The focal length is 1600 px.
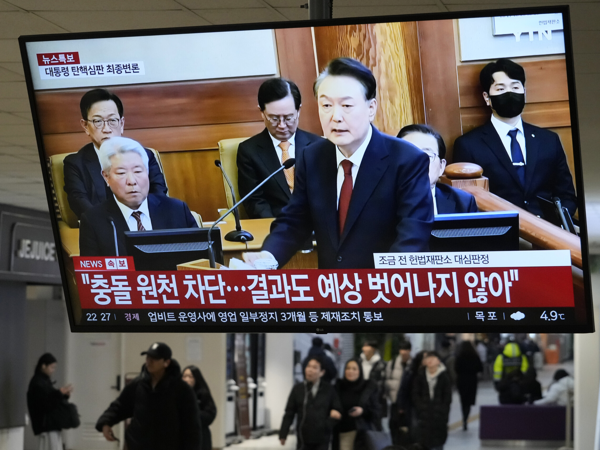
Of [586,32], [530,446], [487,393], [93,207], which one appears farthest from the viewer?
[487,393]

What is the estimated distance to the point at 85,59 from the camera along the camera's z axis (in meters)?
5.76

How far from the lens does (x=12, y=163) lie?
14.9 m

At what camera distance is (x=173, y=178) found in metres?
5.92

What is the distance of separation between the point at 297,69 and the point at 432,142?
53 centimetres

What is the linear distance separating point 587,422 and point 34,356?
8.88 metres

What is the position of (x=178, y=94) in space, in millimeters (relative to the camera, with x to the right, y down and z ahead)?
(-436, -472, 5761)

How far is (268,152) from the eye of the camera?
226 inches

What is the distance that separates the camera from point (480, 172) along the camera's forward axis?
18.0 feet

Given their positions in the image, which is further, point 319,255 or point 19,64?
point 19,64

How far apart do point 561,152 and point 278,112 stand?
1019mm

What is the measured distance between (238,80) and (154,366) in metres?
6.07

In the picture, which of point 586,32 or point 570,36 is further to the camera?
point 586,32

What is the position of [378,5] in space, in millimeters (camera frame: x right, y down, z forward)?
(361, -1014, 7400)

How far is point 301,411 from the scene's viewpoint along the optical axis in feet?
51.1

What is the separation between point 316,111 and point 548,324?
110cm

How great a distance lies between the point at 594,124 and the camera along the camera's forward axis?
38.6ft

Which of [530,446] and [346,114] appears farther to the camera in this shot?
[530,446]

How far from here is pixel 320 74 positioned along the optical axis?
555 cm

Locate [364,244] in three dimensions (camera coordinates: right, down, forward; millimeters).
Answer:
(226, 68, 5639)

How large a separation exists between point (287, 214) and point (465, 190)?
27.1 inches

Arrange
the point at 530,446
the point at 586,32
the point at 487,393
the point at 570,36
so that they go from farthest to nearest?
the point at 487,393
the point at 530,446
the point at 586,32
the point at 570,36

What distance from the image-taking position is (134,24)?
8.08m
